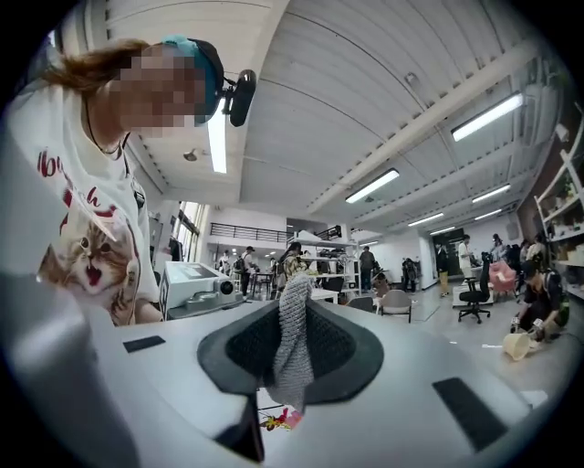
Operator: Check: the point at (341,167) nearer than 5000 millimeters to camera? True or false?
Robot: true
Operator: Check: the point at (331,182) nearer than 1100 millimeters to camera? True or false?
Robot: false
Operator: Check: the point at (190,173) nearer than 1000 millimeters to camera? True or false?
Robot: false
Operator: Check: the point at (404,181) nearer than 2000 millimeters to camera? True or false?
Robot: false
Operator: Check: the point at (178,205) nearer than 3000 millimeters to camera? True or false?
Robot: false
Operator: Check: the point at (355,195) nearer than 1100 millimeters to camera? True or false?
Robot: false
